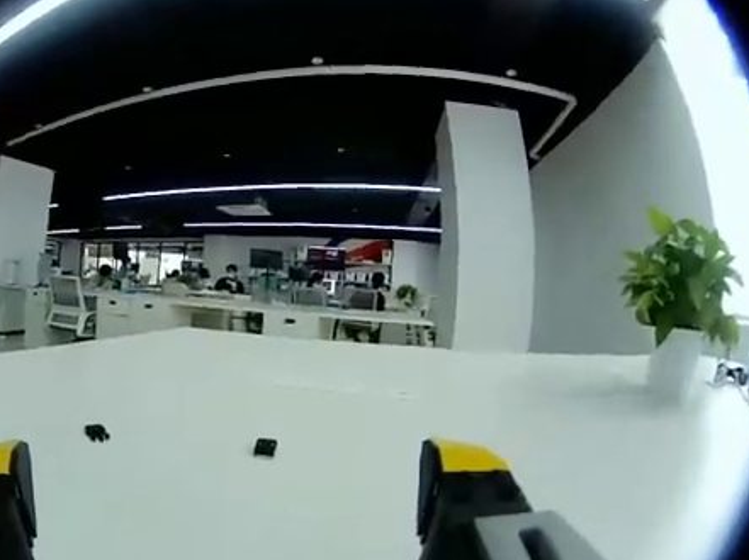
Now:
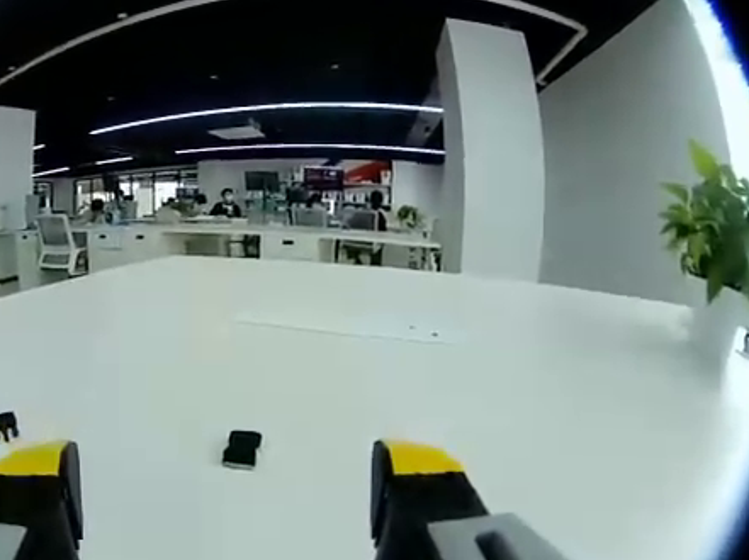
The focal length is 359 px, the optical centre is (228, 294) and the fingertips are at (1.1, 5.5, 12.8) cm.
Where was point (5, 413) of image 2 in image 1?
[95, 424]
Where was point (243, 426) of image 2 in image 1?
[265, 436]
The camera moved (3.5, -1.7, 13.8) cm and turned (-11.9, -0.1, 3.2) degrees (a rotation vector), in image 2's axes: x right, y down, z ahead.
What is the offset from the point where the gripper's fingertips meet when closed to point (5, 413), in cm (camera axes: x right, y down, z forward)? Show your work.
Same point in image 1: (95, 424)
Lens distortion: too large to triangulate
Depth by eye ≈ 21.5 cm
Right of the camera ≈ -16.2 cm
Down from the camera ≈ 8.7 cm
Offset = (right, down, depth) − fingertips = (-16.2, 8.7, 21.5) − (1.1, 5.5, 12.8) = (-17.3, 3.2, 8.7) cm
Would the fingertips close on that exact spot? no
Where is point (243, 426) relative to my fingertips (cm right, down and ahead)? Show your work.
Same point in image 1: (265, 436)
Lens distortion: too large to triangulate
Depth by eye ≈ 23.3 cm
Right of the camera ≈ 1.1 cm
Down from the camera ≈ 9.1 cm
Offset = (right, down, depth) − fingertips = (1.1, 9.1, 23.3) − (1.1, 5.5, 12.8) = (0.0, 3.6, 10.5) cm
Would the fingertips close on that exact spot? no
